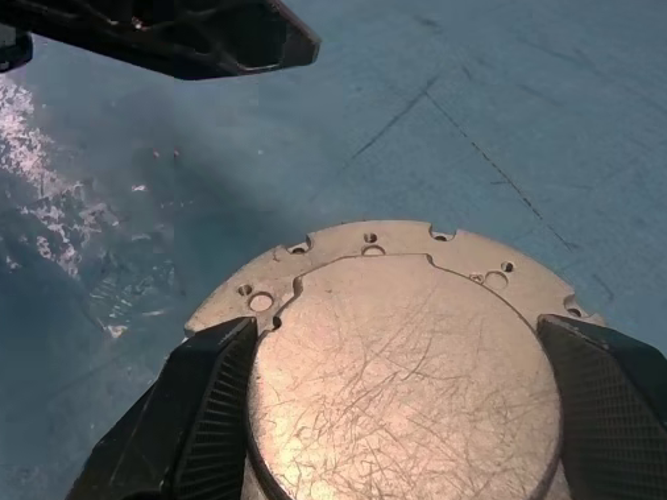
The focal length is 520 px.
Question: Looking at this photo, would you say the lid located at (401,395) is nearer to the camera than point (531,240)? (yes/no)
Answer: Yes

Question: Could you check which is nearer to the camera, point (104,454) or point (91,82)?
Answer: point (104,454)

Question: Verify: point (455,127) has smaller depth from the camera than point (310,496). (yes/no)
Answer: No

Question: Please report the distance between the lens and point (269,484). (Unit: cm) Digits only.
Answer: 8.1

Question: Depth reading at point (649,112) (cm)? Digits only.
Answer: 20.9

